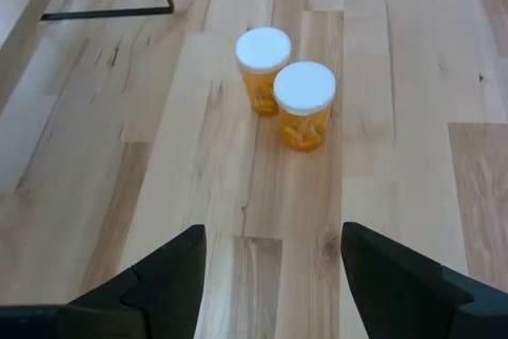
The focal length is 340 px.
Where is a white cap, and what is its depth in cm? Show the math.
Pixel: (305, 85)
Edge pixels: (274, 88), (335, 88)
Size in the image = 335 - 274 = 61 px
True size ~ 4.4 cm
Depth = focal length * true size / size in the image = 340 * 4.4 / 61 = 24.5 cm
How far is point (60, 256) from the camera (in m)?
0.29
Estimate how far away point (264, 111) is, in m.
0.32
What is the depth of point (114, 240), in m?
0.29
